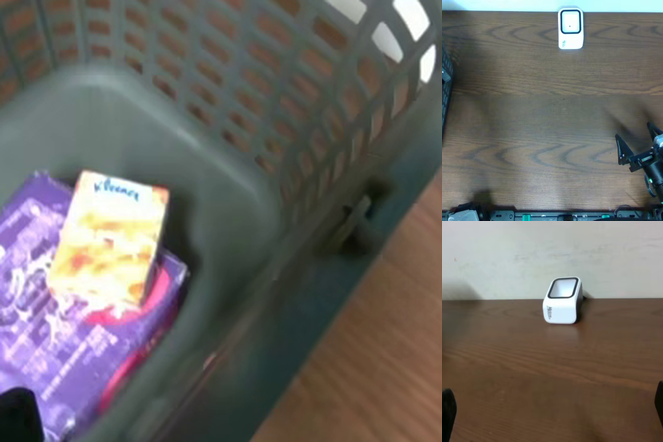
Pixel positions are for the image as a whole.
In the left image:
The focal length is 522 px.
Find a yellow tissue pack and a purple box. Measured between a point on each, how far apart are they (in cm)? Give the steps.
Yellow tissue pack: at (112, 244), depth ≈ 30.0 cm
Purple box: at (10, 340), depth ≈ 28.8 cm
Gap across the image ≈ 7.6 cm
Depth gap = 30.0 - 28.8 = 1.2 cm
Straight-line distance = √(gap across the image² + depth gap²) = √(7.6² + 1.2²) = 7.7 cm
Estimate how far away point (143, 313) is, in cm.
31.5
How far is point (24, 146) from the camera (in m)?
0.392
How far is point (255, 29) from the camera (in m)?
0.319
